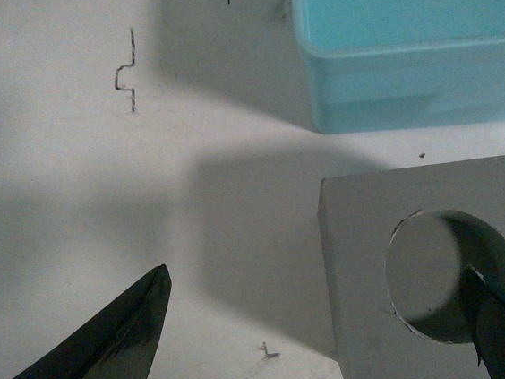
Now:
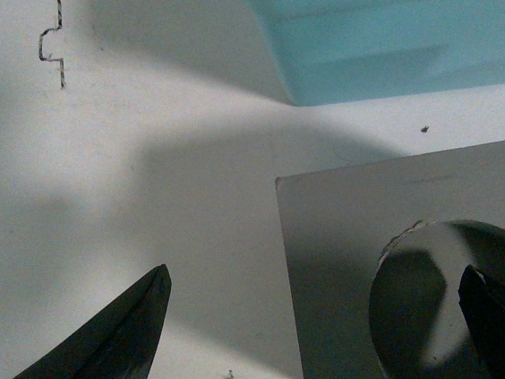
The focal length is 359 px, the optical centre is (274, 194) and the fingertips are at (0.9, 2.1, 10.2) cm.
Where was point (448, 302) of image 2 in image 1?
[438, 269]
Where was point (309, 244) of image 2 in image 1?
[343, 222]
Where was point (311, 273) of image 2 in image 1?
[345, 243]
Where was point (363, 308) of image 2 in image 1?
[381, 266]
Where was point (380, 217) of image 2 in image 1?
[392, 206]
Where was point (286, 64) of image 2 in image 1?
[322, 103]
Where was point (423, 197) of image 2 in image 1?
[421, 194]
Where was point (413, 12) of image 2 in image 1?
[419, 73]
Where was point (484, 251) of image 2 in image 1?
[462, 232]
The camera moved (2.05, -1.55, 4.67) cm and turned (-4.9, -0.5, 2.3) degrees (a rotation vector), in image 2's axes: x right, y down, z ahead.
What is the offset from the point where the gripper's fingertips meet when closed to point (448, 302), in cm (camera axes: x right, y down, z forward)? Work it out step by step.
Same point in image 1: (438, 269)
Lens distortion: small
Without the rotation = (438, 269) rotated by (4.9, 0.5, -2.3) degrees = (442, 231)
Disparity in y = 231 - 302 = -71 px
Pixels from centre = 231 - 194 = 37 px
Depth = (focal length * move down - pixels from centre * move ahead) / disparity = (359 * (-1.55) - 37 * 4.67) / (-71) = (-556.45 - 172.79) / (-71) = -729.24 / (-71) = 10.3 cm
Right of the camera = (x - centre x) * depth / focal length = (448 - 274) * 10.3 / 359 = 5.0 cm
Down from the camera = (y - centre y) * depth / focal length = (302 - 194) * 10.3 / 359 = 3.1 cm
From the fingertips = (right, down, depth) - fingertips = (5.0, 3.1, 10.3) - (0.9, 2.1, 10.2) = (4.1, 1.0, 0.1) cm
If I closed now, would that point be between the fingertips? maybe
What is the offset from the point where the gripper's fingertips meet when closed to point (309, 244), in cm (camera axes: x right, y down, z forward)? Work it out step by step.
Same point in image 1: (343, 222)
Lens distortion: small
Without the rotation = (343, 222) rotated by (4.9, 0.5, -2.3) degrees = (347, 188)
Disparity in y = 188 - 244 = -56 px
Pixels from centre = 188 - 194 = -6 px
Depth = (focal length * move down - pixels from centre * move ahead) / disparity = (359 * (-1.55) - (-6) * 4.67) / (-56) = (-556.45 - (-28.02)) / (-56) = -528.43 / (-56) = 9.4 cm
Right of the camera = (x - centre x) * depth / focal length = (309 - 274) * 9.4 / 359 = 0.9 cm
Down from the camera = (y - centre y) * depth / focal length = (244 - 194) * 9.4 / 359 = 1.3 cm
From the fingertips = (right, down, depth) - fingertips = (0.9, 1.3, 9.4) - (0.9, 2.1, 10.2) = (0.0, -0.8, -0.8) cm
If I closed now, would that point be between the fingertips? maybe
